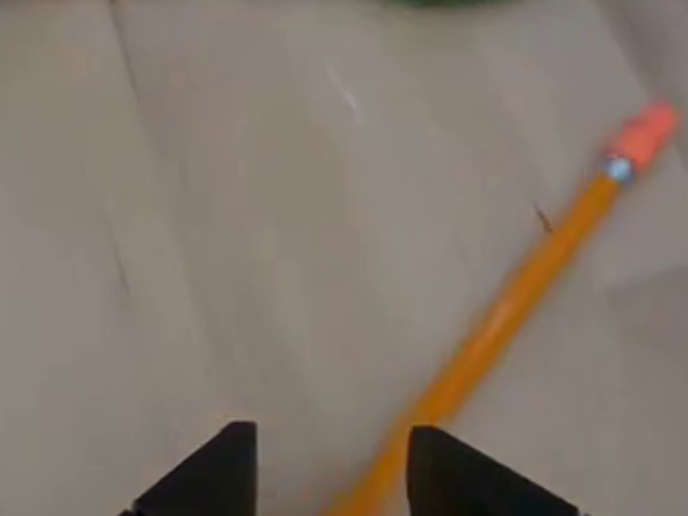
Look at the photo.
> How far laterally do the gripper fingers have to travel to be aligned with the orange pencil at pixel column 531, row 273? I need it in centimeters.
The horizontal offset in the image from the tool tip to the orange pencil at pixel column 531, row 273 is 4.7 cm right.
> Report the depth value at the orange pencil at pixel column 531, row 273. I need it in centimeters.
The orange pencil at pixel column 531, row 273 is at a depth of 15.8 cm.
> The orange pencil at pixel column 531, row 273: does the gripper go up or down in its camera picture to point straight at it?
In my own camera frame, to point at the orange pencil at pixel column 531, row 273 I have to go up.
